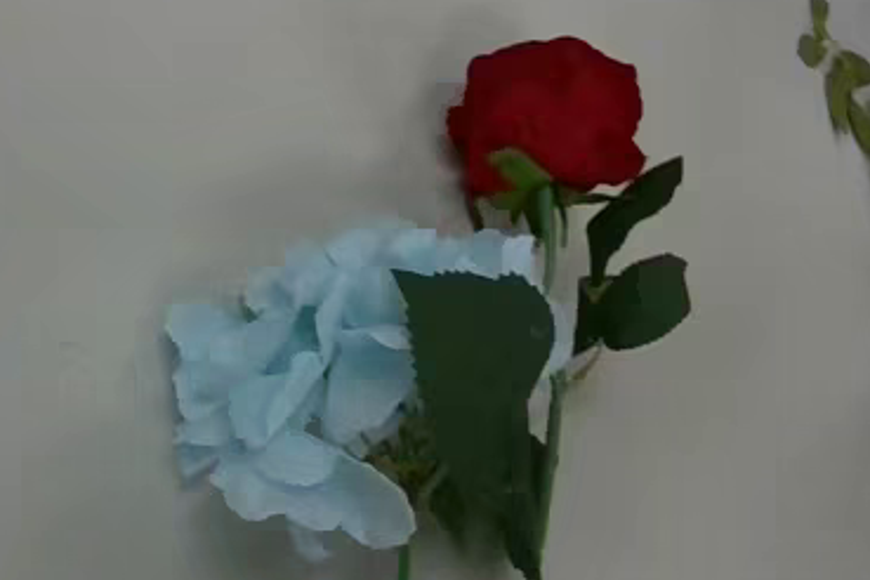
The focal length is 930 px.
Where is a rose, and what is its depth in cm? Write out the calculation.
Location: (552, 119)
Endpoints: (446, 124), (641, 110)
Span in the image = sqrt((641 - 446)^2 + (124 - 110)^2) = 196 px
Real span ≈ 8.4 cm
Depth = focal length * real span / span in the image = 930 * 8.4 / 196 = 39.9 cm
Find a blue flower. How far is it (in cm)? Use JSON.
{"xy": [319, 394], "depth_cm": 28.3}
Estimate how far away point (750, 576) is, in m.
0.552
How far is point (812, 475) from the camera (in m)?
0.633
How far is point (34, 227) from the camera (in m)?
0.279
